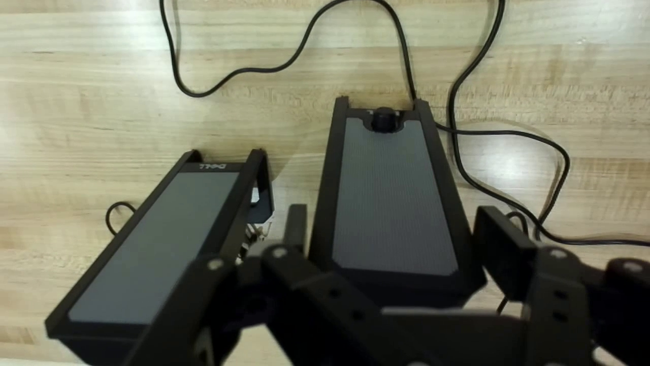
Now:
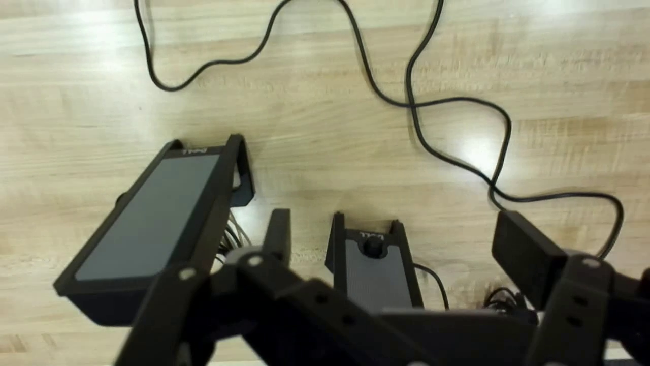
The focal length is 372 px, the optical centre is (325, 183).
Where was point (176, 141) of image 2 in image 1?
[195, 152]
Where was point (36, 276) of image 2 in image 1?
[46, 273]
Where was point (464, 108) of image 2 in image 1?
[512, 140]
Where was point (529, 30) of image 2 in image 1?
[596, 59]
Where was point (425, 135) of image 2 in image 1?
[465, 165]
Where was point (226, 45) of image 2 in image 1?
[255, 54]
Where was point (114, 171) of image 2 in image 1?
[129, 176]
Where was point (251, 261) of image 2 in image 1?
on the gripper
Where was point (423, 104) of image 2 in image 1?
[465, 132]
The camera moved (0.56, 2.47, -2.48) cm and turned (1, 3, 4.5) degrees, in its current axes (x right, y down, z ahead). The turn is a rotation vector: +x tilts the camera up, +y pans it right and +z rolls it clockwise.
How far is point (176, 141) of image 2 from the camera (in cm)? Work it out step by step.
Match in image 1: (195, 152)
Lens distortion: small
Without the rotation = (195, 152) rotated by (-1, -3, -4.5) degrees = (171, 169)
Disparity in y = 169 − 141 = 28 px
Pixels from centre = 169 − 183 = -14 px
Depth = (focal length × move down − pixels from centre × move ahead) / disparity = (372 × 2.47 − (-14) × (-2.48)) / 28 = (918.84 − 34.72) / 28 = 884.12 / 28 = 31.6 cm
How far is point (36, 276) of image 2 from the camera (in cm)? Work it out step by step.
Match in image 1: (46, 273)
Lens distortion: small
Without the rotation = (46, 273) rotated by (-1, -3, -4.5) degrees = (22, 307)
Disparity in y = 307 − 276 = 31 px
Pixels from centre = 307 − 183 = 124 px
Depth = (focal length × move down − pixels from centre × move ahead) / disparity = (372 × 2.47 − 124 × (-2.48)) / 31 = (918.84 − (-307.52)) / 31 = 1226.36 / 31 = 39.6 cm
